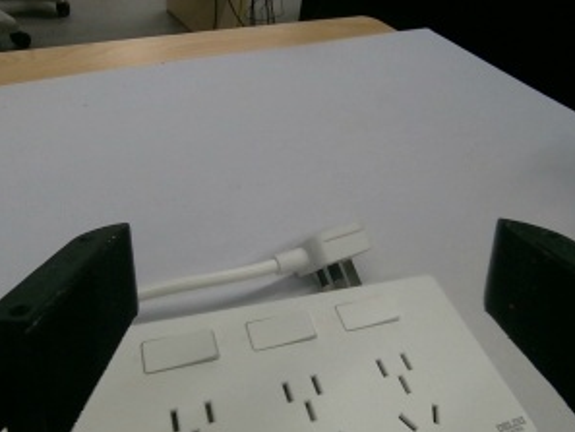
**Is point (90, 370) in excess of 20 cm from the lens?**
Nope.

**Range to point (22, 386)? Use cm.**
6.3 cm.

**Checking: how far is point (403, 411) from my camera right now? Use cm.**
It's about 17.1 cm away.

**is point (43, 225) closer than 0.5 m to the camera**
Yep.

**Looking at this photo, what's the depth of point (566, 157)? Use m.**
Its depth is about 0.403 m.

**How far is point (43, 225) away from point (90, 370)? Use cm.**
About 18.2 cm.

